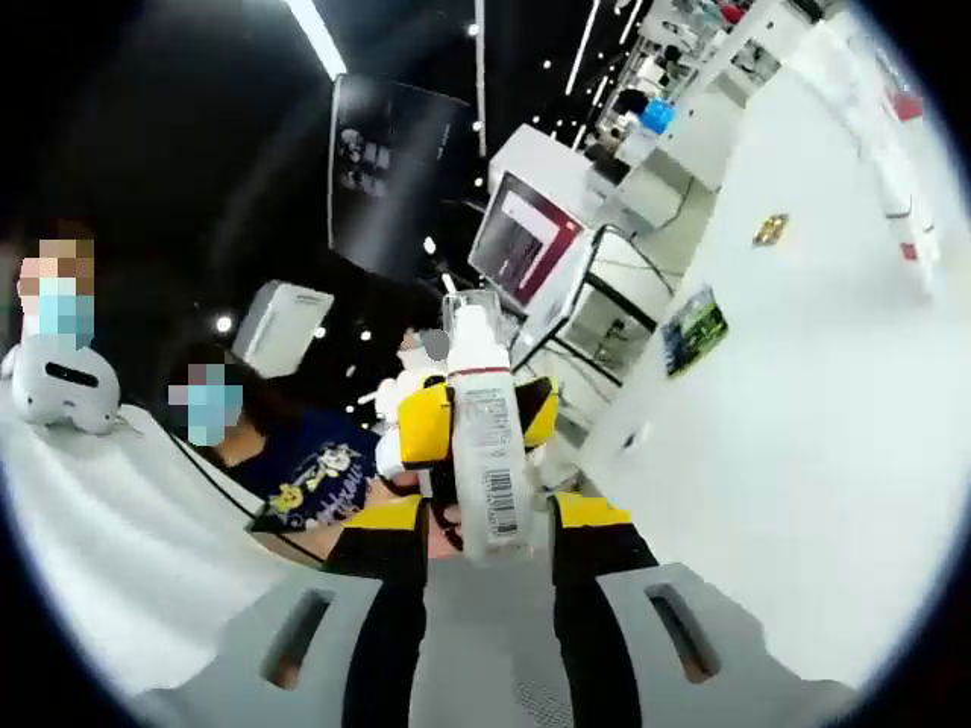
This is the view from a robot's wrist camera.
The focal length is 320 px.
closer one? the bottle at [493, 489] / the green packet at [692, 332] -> bottle
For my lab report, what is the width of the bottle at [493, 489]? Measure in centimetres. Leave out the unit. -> 2.5
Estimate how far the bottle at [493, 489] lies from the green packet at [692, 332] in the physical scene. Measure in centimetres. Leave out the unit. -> 42.6
